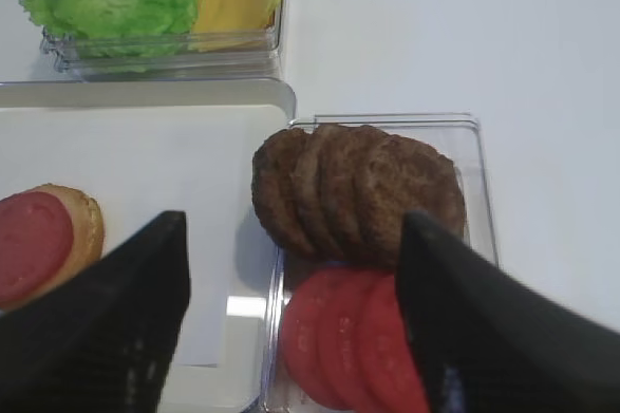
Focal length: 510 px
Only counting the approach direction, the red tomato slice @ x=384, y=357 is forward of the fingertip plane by 12.2 centimetres.
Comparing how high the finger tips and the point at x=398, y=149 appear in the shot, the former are lower.
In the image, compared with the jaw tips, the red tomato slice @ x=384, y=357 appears lower.
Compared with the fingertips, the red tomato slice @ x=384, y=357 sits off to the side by 5.2 centimetres to the right.
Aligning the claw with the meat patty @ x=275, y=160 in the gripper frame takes 1.1 centimetres to the left and 5.9 centimetres down.
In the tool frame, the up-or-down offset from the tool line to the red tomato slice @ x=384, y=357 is 15.1 centimetres down.
